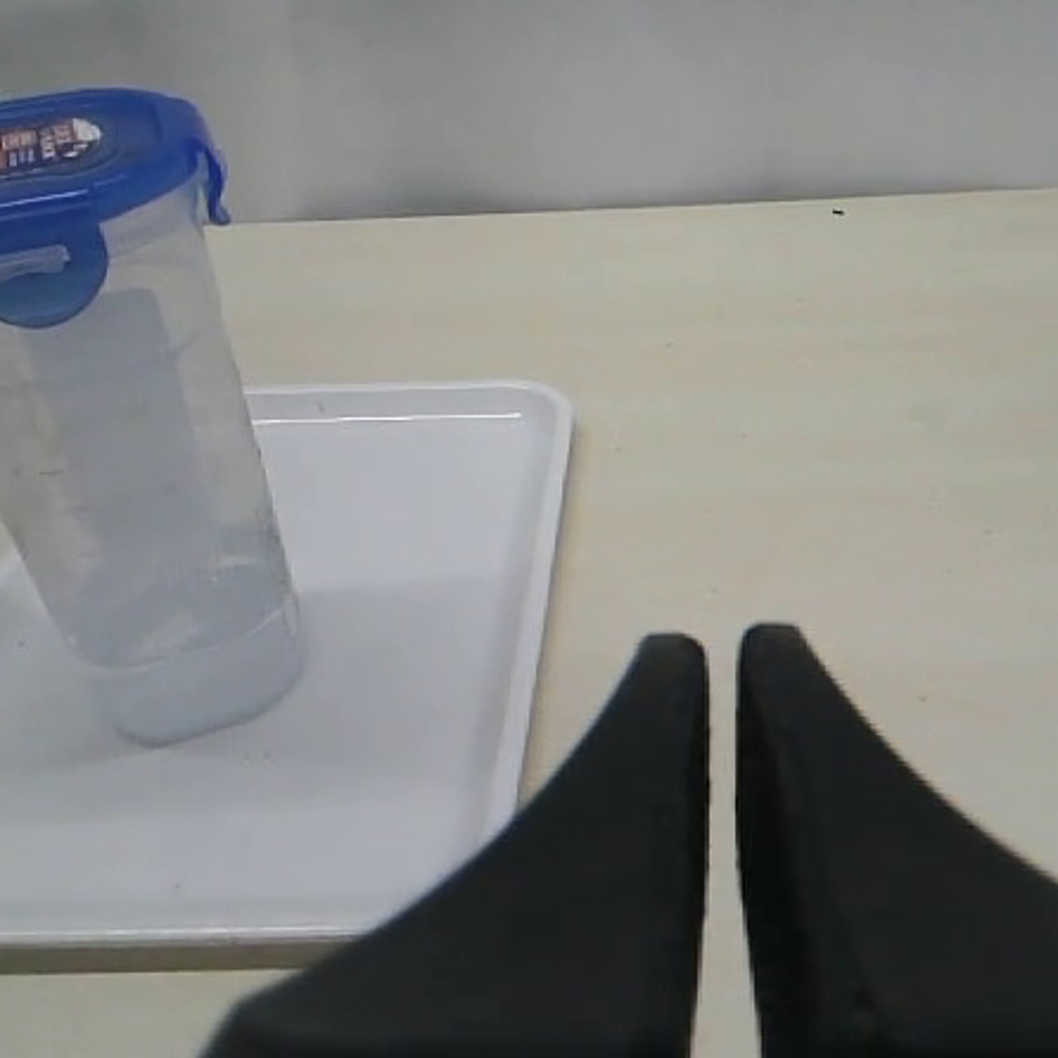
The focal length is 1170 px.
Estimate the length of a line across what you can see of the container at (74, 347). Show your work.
Actual span ≈ 18.9 cm
Opposite edges: (44, 98), (153, 741)
Span in the image = √((153 − 44)² + (741 − 98)²) = 652 px
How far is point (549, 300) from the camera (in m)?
0.604
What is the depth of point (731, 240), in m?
0.658
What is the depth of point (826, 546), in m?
0.426
